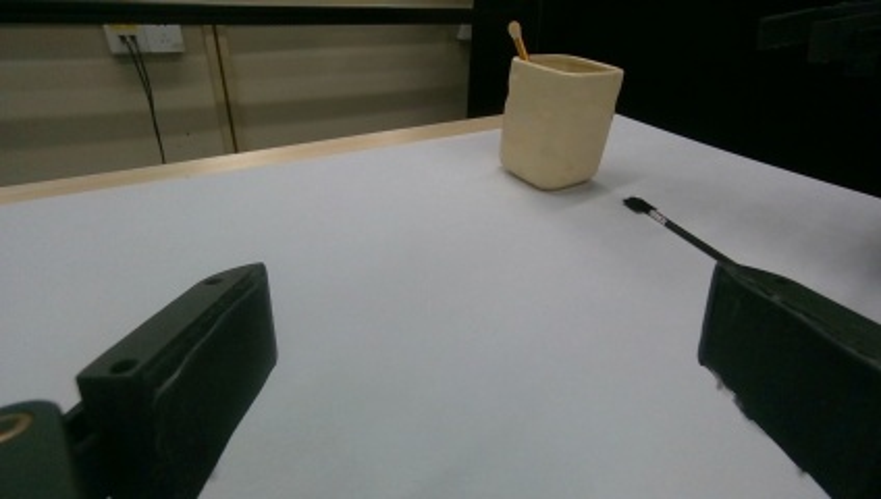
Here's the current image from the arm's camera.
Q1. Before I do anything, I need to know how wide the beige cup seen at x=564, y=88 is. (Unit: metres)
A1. 0.097 metres

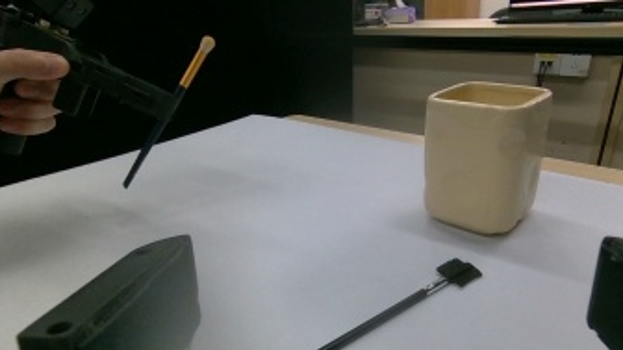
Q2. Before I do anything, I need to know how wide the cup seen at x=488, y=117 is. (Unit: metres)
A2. 0.095 metres

